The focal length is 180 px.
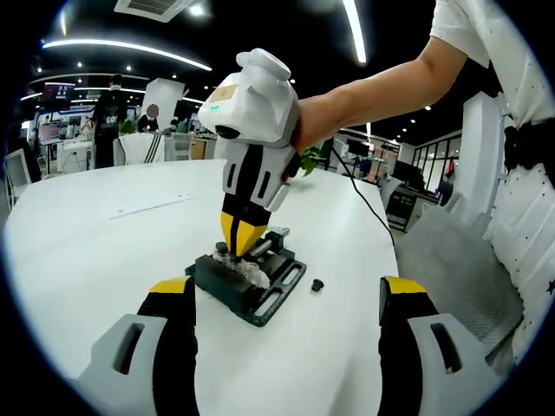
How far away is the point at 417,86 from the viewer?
145mm

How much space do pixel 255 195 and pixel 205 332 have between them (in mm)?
167

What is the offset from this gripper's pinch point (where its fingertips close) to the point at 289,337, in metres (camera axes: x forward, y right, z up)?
(0.056, 0.003, -0.101)

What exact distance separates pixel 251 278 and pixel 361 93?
249 millimetres

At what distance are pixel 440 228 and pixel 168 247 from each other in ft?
1.848

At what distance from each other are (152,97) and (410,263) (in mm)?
5772

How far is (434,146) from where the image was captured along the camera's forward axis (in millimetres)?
4081

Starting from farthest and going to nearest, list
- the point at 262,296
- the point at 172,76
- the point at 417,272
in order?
1. the point at 172,76
2. the point at 417,272
3. the point at 262,296

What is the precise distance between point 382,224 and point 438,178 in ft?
15.515

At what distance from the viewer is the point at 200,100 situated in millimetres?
4906

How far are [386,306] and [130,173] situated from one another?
922mm

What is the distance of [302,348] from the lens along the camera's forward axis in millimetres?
158

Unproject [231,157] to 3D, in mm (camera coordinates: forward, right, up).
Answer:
(197, -58, 50)

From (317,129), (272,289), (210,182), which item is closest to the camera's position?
(317,129)

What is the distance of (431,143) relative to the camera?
4256 mm

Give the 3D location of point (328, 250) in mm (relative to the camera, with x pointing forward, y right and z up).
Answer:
(389, 99, -109)

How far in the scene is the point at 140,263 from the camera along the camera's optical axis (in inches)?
8.34

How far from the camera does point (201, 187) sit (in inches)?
24.86

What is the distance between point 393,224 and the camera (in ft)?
8.688

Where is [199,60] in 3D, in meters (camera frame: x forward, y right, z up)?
(2.860, -1.865, 3.158)

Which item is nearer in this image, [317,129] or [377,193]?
[317,129]

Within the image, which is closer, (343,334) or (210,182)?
(343,334)

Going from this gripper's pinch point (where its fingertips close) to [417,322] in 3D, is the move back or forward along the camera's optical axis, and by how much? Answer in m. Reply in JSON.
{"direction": "back", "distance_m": 0.065}

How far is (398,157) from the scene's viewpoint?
544.8 cm

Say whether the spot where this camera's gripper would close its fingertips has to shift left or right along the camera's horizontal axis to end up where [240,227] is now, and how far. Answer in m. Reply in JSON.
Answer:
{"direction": "left", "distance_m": 0.050}

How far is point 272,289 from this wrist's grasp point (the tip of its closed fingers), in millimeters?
141

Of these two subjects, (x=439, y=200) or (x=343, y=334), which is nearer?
(x=343, y=334)
